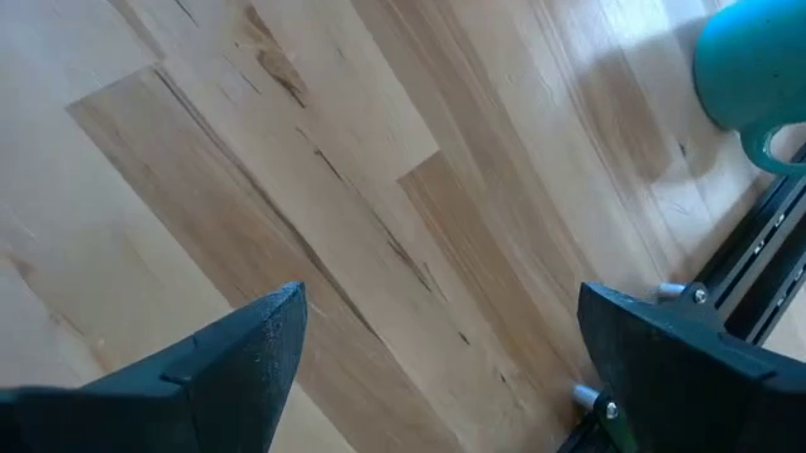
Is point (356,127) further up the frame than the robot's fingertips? yes
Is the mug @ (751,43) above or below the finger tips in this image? above
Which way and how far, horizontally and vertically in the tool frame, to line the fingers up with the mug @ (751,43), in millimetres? 224 right; 78 up
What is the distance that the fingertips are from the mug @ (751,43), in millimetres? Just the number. 316
